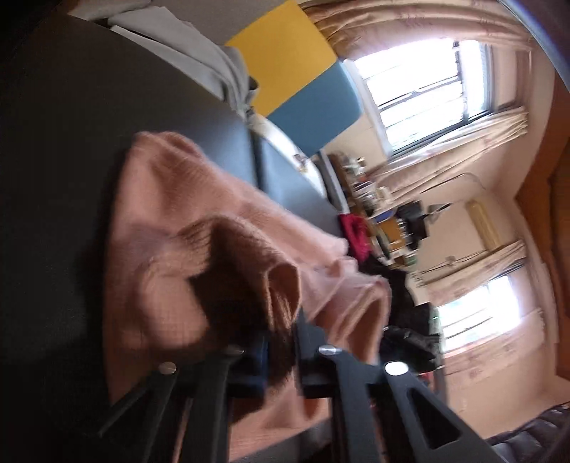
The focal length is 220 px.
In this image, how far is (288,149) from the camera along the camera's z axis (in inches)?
31.16

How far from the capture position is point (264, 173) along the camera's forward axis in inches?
13.91

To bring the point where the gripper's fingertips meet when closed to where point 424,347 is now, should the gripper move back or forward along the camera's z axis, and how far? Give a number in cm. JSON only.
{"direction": "forward", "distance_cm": 15.0}

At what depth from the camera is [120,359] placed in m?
0.08

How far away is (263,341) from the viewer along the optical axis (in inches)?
3.27

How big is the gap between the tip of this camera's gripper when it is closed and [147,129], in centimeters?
20.8

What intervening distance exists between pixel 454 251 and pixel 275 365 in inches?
135.52

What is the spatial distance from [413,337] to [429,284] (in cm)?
301.3

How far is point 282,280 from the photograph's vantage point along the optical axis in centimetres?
10.1

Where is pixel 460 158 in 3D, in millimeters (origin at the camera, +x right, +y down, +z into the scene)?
(1523, -761, 1287)

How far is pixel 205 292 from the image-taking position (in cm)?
10.6

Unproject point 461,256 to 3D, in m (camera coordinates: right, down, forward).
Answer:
(2.600, 0.125, 2.372)

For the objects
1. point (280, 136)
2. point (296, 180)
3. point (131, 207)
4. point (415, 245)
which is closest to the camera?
point (131, 207)

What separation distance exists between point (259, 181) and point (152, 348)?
11.50 inches

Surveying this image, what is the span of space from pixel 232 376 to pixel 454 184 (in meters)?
2.89

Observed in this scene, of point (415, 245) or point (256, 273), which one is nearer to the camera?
point (256, 273)

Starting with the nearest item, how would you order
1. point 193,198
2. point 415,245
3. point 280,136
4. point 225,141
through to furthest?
point 193,198 → point 225,141 → point 280,136 → point 415,245

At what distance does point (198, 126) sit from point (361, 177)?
4.893 ft

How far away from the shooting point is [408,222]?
8.109ft

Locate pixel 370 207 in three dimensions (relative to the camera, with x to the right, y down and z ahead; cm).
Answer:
(59.5, -27.0, 135.8)

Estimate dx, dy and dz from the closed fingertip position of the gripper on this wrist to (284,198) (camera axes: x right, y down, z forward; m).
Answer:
(0.007, -0.123, 0.253)

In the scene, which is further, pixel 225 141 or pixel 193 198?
pixel 225 141

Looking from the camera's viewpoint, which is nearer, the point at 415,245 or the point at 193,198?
the point at 193,198

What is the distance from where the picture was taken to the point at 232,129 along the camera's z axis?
323 mm

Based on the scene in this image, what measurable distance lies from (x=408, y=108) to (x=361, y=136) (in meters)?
0.49

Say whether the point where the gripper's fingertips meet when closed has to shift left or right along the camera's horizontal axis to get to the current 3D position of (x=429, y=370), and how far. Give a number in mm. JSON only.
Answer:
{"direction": "right", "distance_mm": 266}

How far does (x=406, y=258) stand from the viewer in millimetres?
2741
